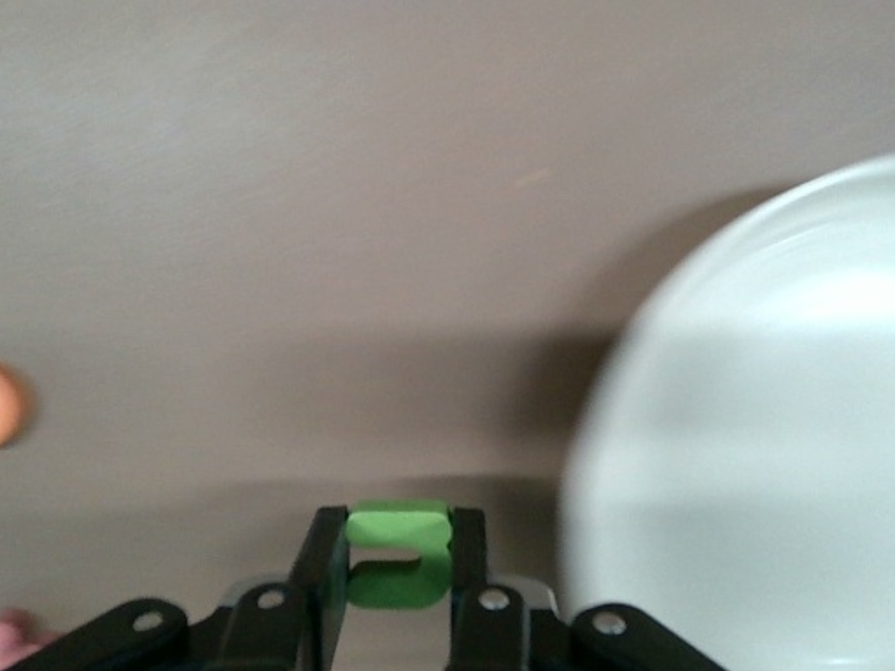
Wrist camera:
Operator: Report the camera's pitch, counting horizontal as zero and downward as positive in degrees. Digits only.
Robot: 82
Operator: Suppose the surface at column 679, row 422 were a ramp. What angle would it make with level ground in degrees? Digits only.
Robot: 18
